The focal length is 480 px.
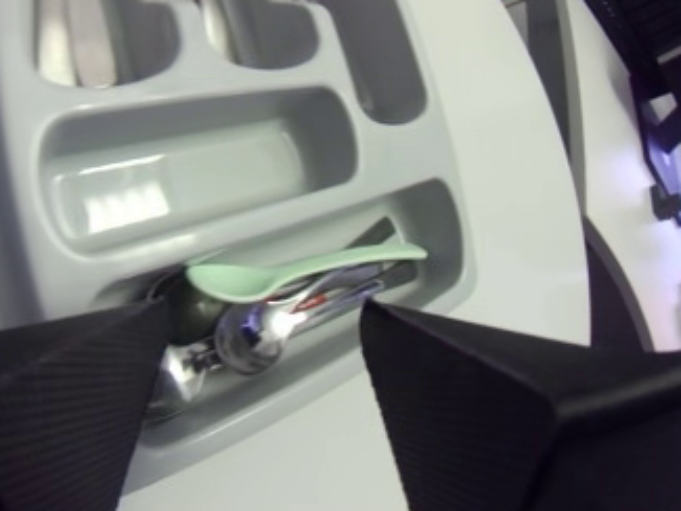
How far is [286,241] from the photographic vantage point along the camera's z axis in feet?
0.688

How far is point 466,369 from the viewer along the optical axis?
72 millimetres

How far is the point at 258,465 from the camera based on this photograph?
192 millimetres

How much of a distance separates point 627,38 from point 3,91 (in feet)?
3.237

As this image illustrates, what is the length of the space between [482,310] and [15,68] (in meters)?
0.292

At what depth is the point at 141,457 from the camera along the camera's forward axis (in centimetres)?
13.2

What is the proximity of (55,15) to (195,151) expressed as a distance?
8.6 centimetres

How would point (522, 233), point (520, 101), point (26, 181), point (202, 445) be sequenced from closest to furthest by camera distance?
point (26, 181) < point (202, 445) < point (522, 233) < point (520, 101)

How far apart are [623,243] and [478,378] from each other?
2.047ft

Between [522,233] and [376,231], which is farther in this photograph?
[522,233]

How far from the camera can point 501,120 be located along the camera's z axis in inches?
14.66

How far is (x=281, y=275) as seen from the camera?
197 millimetres

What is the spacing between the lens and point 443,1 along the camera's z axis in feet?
1.161

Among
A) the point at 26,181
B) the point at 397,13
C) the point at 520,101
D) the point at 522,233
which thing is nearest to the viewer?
the point at 26,181

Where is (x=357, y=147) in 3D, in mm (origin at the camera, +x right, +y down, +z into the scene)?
(7, -45, 197)

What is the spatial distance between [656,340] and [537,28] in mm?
572

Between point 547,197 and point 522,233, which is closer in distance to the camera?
point 522,233

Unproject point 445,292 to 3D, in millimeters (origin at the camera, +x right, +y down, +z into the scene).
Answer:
(53, 19, 237)

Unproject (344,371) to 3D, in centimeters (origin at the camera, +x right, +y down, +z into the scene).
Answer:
(0.3, 4.7, 19.0)

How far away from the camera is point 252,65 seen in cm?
20.9

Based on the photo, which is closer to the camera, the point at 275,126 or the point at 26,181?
the point at 26,181

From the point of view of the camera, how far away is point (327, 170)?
20.7 cm

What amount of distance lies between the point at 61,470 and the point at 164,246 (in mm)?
87
